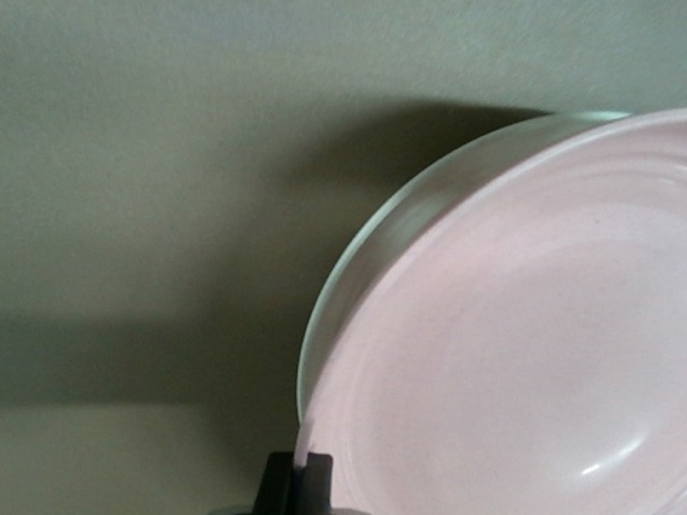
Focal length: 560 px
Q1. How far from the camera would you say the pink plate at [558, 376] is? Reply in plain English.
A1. That's 190 mm.

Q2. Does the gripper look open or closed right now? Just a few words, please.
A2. Nearly closed, at the pink dish's rim

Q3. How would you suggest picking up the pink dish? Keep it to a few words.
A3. Grip the rim gently and keep it level

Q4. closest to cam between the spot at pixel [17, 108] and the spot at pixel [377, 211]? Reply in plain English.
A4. That would be the spot at pixel [17, 108].

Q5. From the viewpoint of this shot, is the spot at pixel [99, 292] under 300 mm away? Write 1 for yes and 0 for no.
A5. 1

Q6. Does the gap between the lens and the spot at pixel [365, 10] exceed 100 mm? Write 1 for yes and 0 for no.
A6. 1

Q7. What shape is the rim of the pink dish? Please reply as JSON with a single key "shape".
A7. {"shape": "round"}

